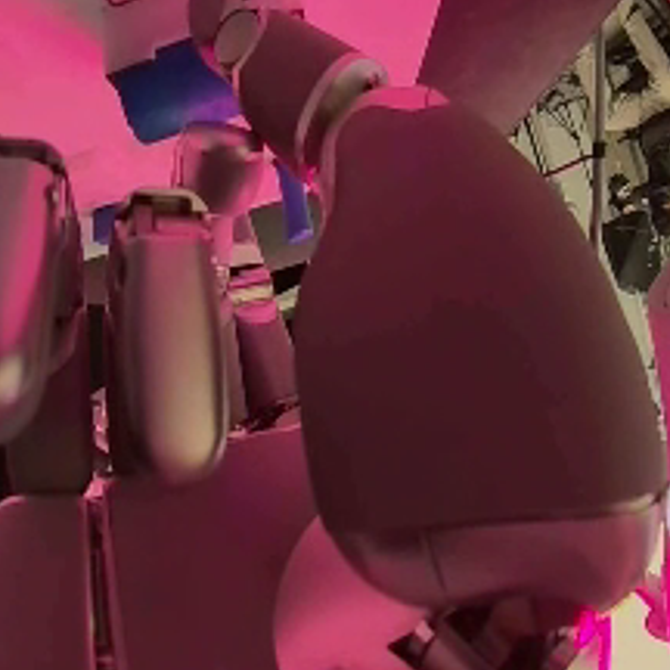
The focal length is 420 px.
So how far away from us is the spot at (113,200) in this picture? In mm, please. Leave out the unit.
236
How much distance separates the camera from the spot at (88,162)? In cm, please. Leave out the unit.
18.8
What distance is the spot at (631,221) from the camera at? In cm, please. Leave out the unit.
220.2
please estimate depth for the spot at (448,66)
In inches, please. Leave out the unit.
8.3
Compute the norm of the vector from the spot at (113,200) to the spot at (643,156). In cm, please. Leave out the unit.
281.7
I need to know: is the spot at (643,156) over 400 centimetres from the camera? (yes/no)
No.
